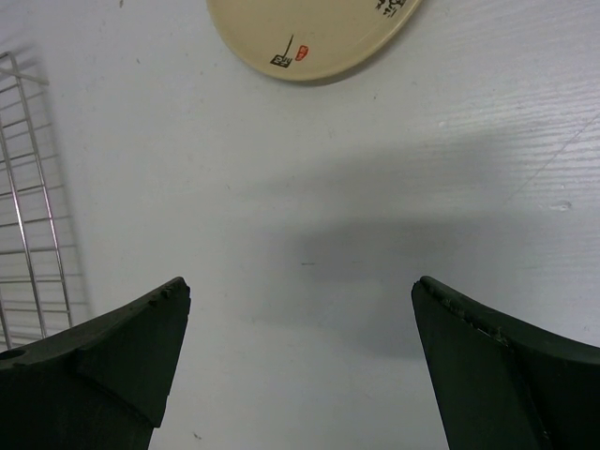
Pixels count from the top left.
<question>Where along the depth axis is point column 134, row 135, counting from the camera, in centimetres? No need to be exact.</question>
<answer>Maybe 30 cm.</answer>
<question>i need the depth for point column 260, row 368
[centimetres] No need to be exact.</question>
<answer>Point column 260, row 368 sits about 28 cm away.</answer>
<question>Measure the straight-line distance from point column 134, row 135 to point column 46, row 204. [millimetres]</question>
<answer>Just about 148 mm.</answer>
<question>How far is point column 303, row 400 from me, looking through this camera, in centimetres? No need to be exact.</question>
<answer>Close to 27 cm.</answer>
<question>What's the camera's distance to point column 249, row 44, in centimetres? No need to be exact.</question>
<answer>23 cm.</answer>
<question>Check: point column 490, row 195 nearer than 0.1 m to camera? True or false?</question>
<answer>false</answer>
